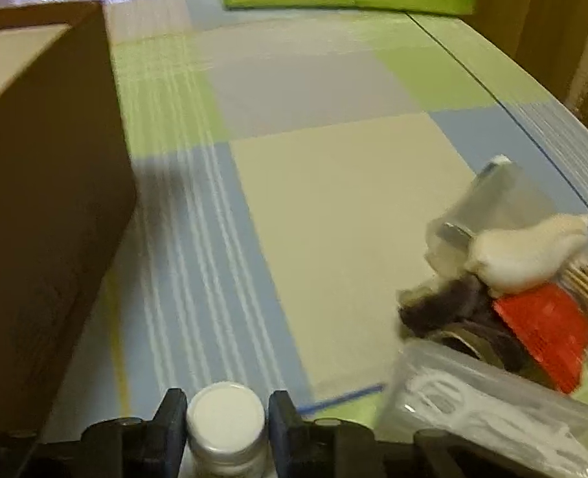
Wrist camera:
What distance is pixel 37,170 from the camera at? 147 millimeters
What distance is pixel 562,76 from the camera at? 801 millimeters
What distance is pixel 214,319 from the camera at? 213 millimeters
